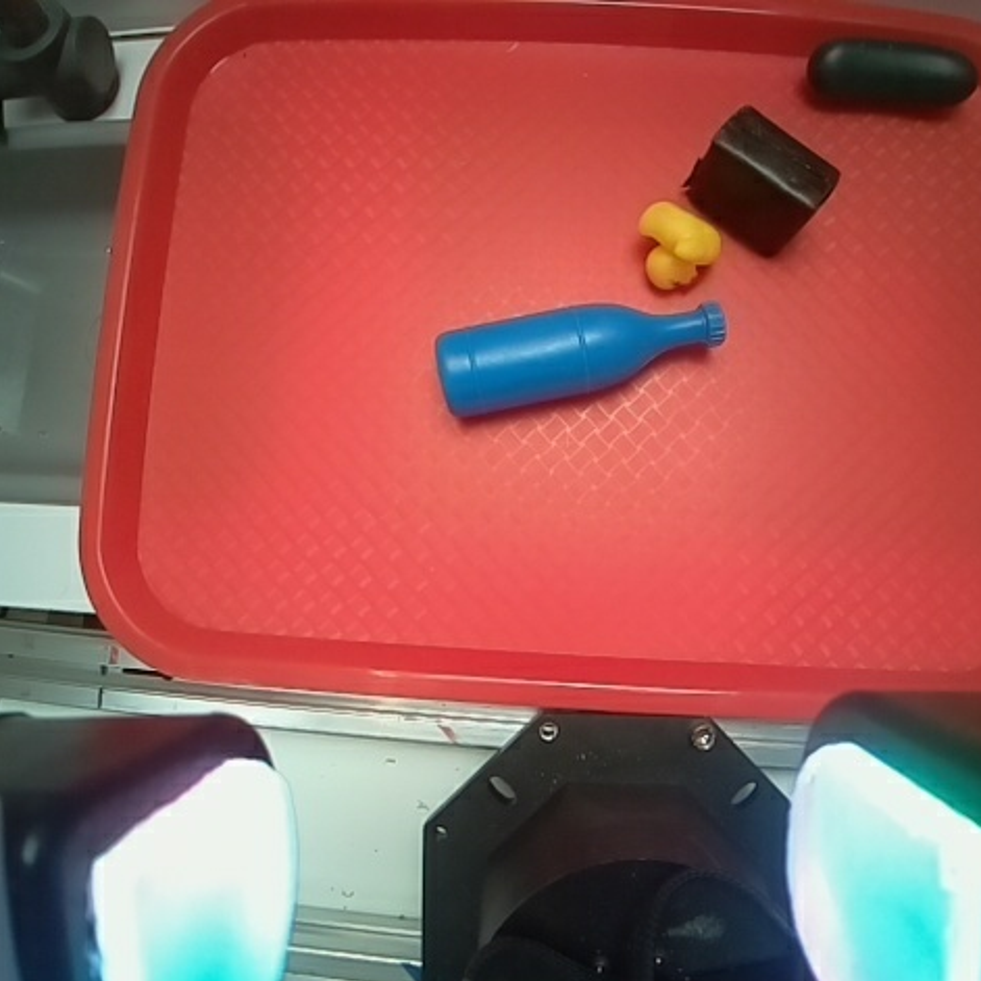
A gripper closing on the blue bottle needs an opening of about 1.5 inches.
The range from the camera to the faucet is 12.6 inches.
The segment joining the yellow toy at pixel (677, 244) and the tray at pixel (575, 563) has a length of 5.8 inches.
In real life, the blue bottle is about 4.9 inches long.
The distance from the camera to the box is 11.1 inches.
